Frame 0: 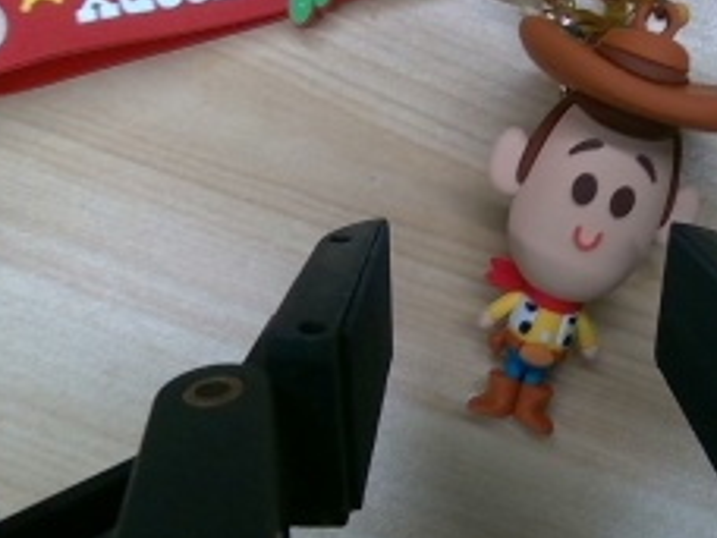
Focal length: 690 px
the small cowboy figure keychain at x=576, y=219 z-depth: 10.8 centimetres
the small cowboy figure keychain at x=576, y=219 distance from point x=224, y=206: 6.9 centimetres
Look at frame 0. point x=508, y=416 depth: 13.1 centimetres
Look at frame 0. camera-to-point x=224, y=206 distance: 14.0 centimetres
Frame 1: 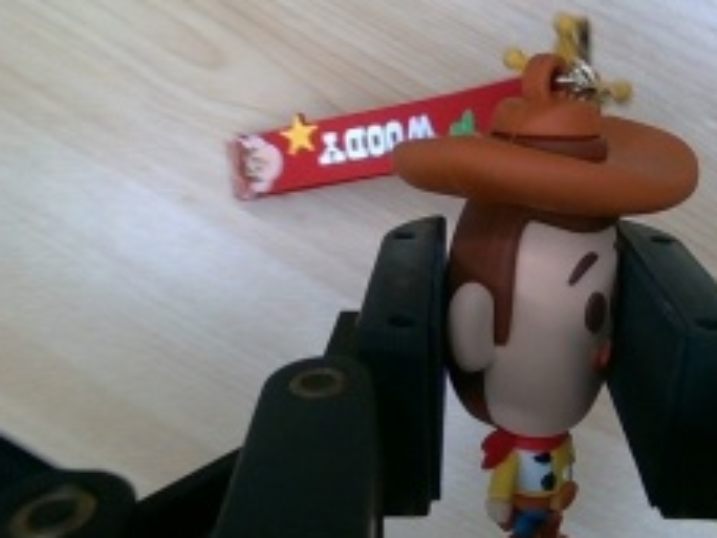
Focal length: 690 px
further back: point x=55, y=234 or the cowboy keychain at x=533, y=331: point x=55, y=234
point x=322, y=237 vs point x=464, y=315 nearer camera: point x=464, y=315
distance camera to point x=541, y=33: 18.0 centimetres
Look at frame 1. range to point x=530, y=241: 8.7 centimetres
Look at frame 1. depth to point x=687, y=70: 17.1 centimetres
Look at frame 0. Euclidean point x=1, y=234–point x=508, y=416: 10.7 centimetres
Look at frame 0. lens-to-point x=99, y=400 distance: 14.6 centimetres
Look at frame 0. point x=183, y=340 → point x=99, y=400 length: 2.1 centimetres
